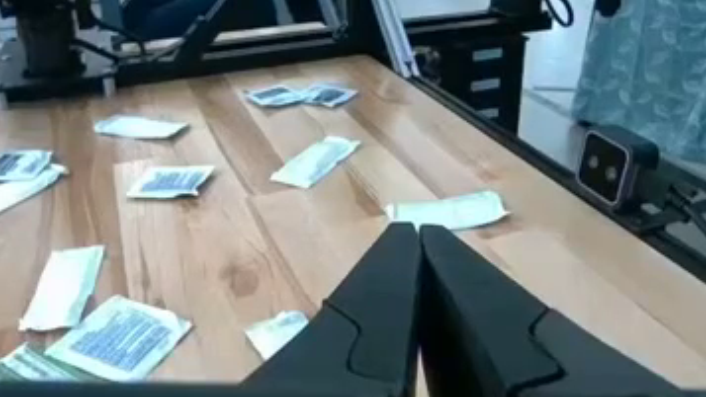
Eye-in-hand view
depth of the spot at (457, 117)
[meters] 0.614 m
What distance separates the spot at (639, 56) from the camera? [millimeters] 2336 mm
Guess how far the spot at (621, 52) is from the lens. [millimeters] 2382 mm
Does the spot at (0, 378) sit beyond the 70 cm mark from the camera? No
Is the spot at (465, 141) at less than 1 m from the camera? Yes
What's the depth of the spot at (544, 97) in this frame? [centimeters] 280.6 cm
